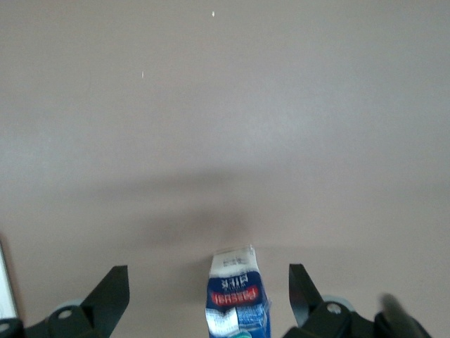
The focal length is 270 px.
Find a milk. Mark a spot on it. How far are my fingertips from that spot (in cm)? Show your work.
Where the fingertips would meet: pixel (208, 269), depth: about 16.4 cm
Milk: pixel (238, 299), depth: about 31.3 cm
Forward = object depth - fingertip depth = 31.3 - 16.4 = 14.9 cm
Right of the fingertips: about 2.5 cm
Down from the fingertips: about 9.0 cm
Straight-line distance = sqrt(forward^2 + right^2 + down^2) = sqrt(14.9^2 + 2.5^2 + 9.0^2) = 17.6 cm
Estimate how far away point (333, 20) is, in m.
0.446
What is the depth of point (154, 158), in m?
0.477
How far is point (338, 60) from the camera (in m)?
0.450
